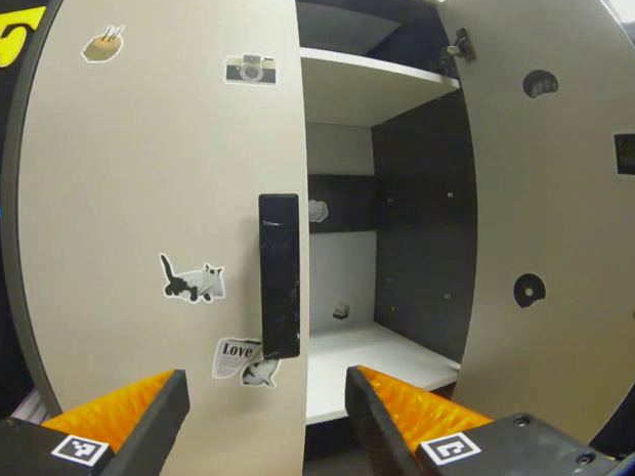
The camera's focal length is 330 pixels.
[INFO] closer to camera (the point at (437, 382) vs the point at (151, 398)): The point at (151, 398)
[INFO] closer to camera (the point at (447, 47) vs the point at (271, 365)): The point at (271, 365)
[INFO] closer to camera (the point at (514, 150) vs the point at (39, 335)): The point at (39, 335)
